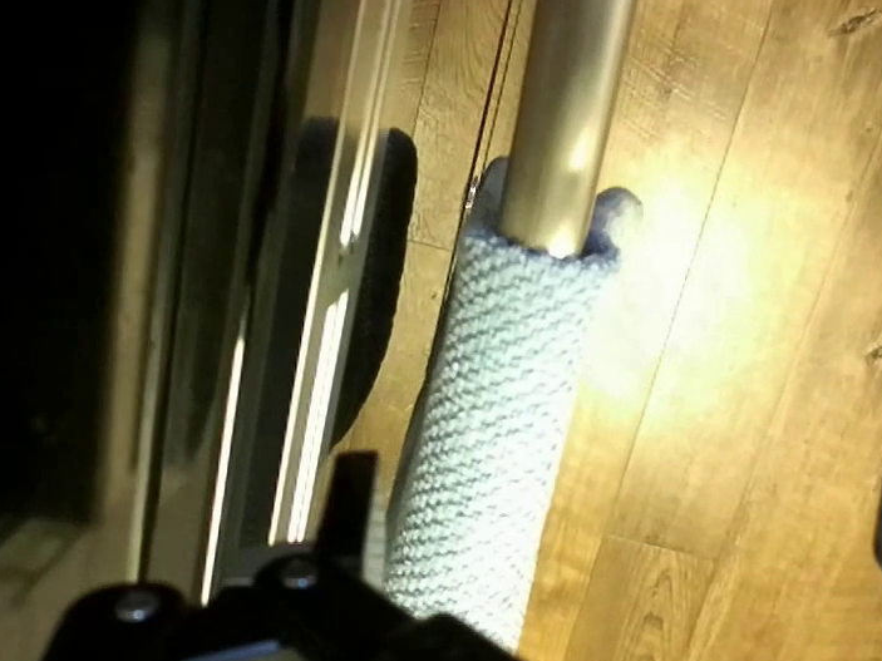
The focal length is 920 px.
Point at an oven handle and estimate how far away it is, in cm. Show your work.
Pixel: (572, 85)
Opposite edges: (523, 87), (614, 103)
Span in the image = sqrt((614 - 523)^2 + (103 - 87)^2) = 92 px
Real span ≈ 2.2 cm
Distance from the camera = focal length * real span / span in the image = 920 * 2.2 / 92 = 22.0 cm
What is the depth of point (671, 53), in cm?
99.7
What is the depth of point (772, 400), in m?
1.12
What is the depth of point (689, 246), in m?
1.07
